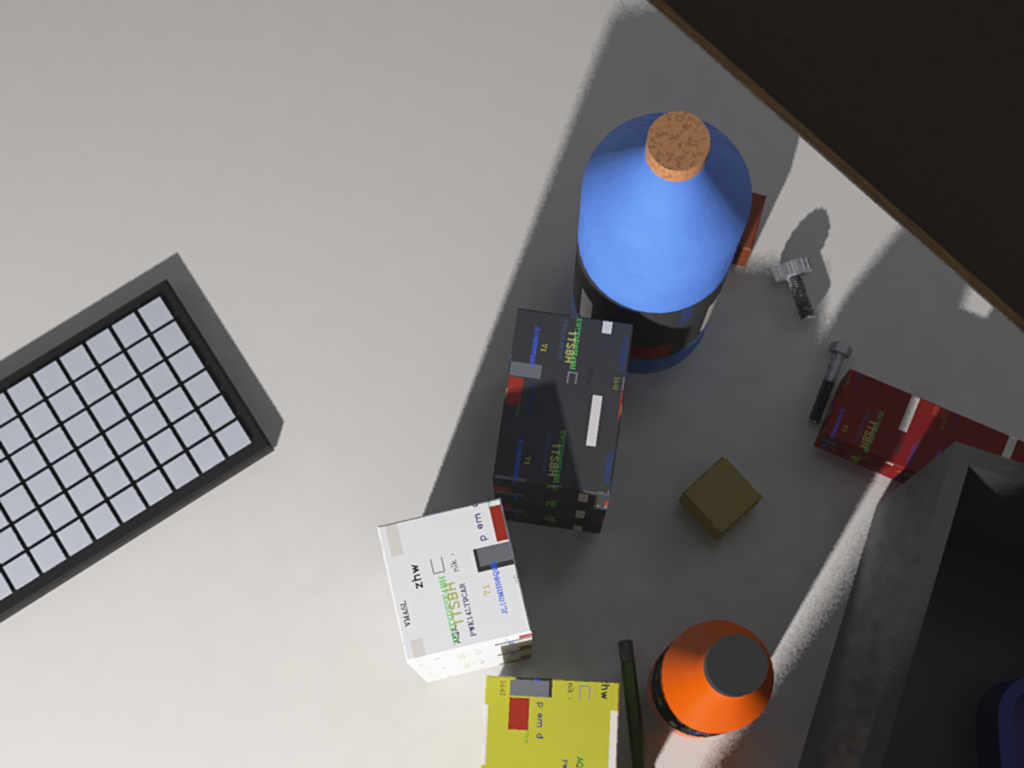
[request] How far apart, point to point, are the box near (456, 590) and the spot at pixel (852, 162)?
[reply] 50.3 inches or so.
[request] How far apart, point to point, are the bottle near (711, 680) and the bolt near (829, 379)?
[reply] 12.3 inches or so.
[request] How far apart, point to point, are the spot at pixel (660, 478) and the spot at pixel (833, 444)?
[reply] 4.3 inches or so.
[request] How far apart, point to point, are the spot at pixel (512, 694) and the spot at pixel (181, 480)?
[reply] 11.3 inches or so.
[request] How far apart, point to point, are the spot at pixel (230, 435) and the spot at pixel (551, 304)?
[reply] 8.6 inches or so.
[request] Guess how far the box near (456, 590) is from the lens.
[reply] The depth is 37.4 inches.
